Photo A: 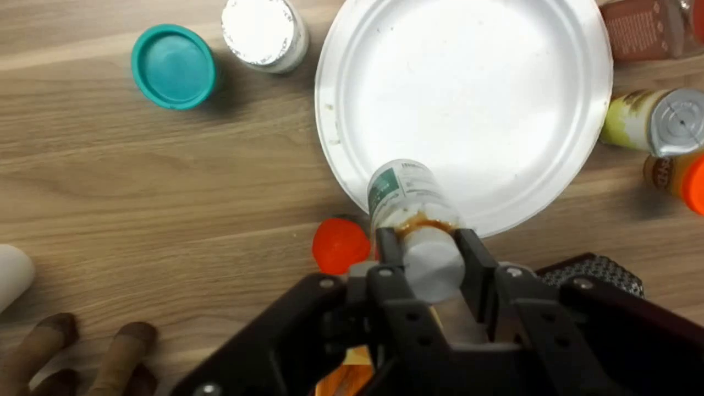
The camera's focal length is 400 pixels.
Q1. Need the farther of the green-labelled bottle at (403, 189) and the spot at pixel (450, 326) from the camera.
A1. the spot at pixel (450, 326)

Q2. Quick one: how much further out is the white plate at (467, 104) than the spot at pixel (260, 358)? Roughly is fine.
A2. 23 centimetres

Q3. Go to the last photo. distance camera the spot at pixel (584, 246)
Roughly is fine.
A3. 36 centimetres

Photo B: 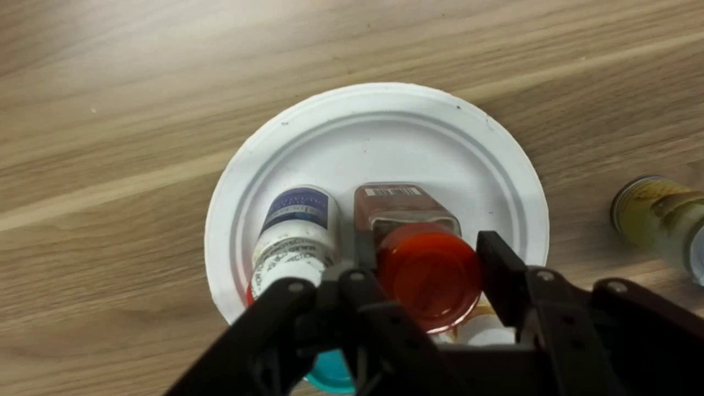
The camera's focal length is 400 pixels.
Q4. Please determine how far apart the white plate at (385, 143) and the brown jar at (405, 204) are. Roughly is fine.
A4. 6 centimetres

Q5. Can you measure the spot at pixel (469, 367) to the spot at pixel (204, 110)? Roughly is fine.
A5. 21 centimetres

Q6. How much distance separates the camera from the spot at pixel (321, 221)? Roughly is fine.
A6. 21 centimetres

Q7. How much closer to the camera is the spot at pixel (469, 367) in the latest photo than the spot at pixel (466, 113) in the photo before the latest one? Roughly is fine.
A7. 23 centimetres

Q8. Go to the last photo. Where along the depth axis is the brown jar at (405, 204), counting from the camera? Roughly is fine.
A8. 20 centimetres

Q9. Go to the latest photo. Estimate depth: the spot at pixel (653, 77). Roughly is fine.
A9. 24 centimetres

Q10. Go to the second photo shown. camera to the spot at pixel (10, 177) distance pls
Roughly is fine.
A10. 26 centimetres

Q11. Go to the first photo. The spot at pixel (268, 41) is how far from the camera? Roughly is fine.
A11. 22 centimetres

